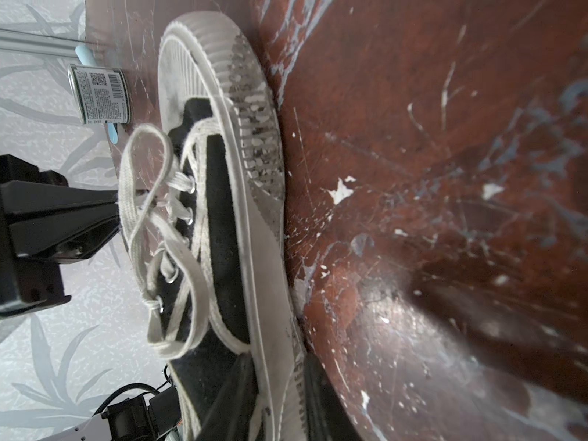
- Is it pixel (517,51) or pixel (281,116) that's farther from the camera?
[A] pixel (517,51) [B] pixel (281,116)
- B
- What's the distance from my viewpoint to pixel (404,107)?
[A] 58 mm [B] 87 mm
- B
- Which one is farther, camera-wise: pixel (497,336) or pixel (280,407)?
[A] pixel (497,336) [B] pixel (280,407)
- B
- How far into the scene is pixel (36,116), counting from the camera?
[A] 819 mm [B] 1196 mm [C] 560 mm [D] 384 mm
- C
